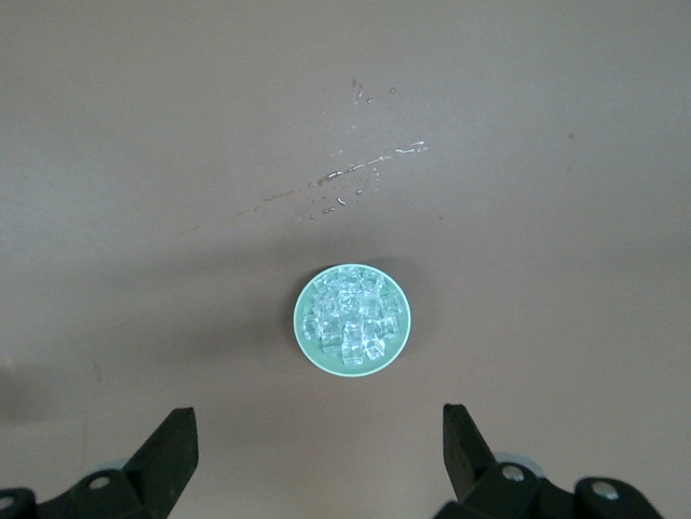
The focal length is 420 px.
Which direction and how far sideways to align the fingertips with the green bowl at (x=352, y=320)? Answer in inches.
The sideways correction needed to align the end effector with the green bowl at (x=352, y=320) is 0.8 inches right.

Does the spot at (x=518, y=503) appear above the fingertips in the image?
No.

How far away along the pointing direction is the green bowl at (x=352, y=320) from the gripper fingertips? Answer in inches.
Only counting the approach direction, the green bowl at (x=352, y=320) is forward of the fingertip plane by 13.1 inches.

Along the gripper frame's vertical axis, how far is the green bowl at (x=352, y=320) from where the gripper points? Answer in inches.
The up/down offset of the green bowl at (x=352, y=320) from the tool axis, in the gripper's own frame, is 2.0 inches down.

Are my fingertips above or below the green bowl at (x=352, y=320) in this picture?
The fingertips appear below the green bowl at (x=352, y=320) in the picture.

